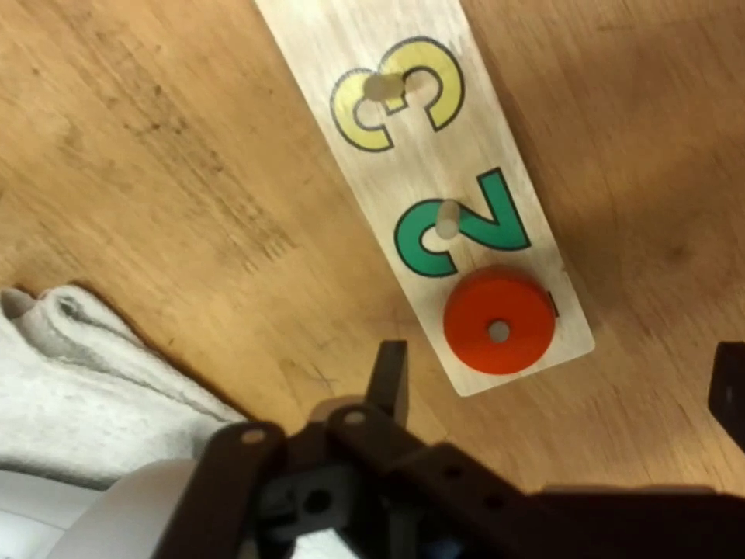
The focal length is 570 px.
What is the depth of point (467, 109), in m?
0.180
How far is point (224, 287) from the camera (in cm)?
20.9
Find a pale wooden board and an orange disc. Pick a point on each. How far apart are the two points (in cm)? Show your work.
Pale wooden board: pixel (337, 36), depth ≈ 17.5 cm
Orange disc: pixel (499, 321), depth ≈ 18.0 cm
Gap across the image ≈ 10.1 cm
Depth gap = 18.0 − 17.5 = 0.5 cm
Distance = √(gap across the image² + depth gap²) = √(10.1² + 0.5²) = 10.1 cm
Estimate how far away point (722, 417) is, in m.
0.154
